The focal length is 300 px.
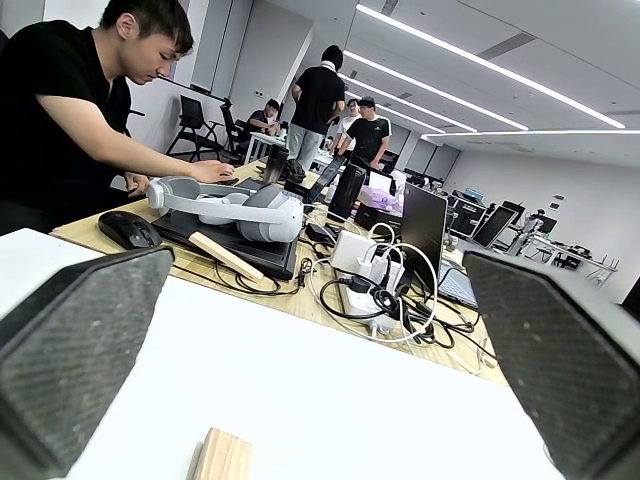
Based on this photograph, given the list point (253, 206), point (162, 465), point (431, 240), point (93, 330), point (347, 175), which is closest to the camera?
point (93, 330)

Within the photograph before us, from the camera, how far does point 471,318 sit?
71.3cm

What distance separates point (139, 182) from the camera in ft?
2.82

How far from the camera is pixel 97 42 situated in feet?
2.51

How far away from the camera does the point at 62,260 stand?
37.5 cm

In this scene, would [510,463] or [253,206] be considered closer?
[510,463]

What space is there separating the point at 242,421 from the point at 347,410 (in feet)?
0.37

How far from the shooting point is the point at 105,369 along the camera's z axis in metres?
0.07

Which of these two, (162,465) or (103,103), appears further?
(103,103)

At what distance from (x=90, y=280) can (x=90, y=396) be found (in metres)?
0.03

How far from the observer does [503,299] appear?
7.4 cm

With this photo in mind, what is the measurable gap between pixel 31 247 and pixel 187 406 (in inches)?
11.86

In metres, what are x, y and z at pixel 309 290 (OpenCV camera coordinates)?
(-0.016, 0.078, 0.549)

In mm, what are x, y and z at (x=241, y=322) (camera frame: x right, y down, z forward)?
(-98, 97, 388)

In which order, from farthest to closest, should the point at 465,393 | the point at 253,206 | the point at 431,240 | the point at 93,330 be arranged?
the point at 431,240, the point at 253,206, the point at 465,393, the point at 93,330

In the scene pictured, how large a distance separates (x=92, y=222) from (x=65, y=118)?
0.39m

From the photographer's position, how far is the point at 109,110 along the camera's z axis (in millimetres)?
831

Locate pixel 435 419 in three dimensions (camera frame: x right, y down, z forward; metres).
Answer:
(0.137, 0.201, 0.354)

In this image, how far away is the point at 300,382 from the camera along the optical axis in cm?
33.2

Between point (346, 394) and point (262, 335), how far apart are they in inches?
4.82

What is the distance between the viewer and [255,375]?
1.045 ft

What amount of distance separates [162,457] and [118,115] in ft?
3.11

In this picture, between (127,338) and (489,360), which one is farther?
(489,360)
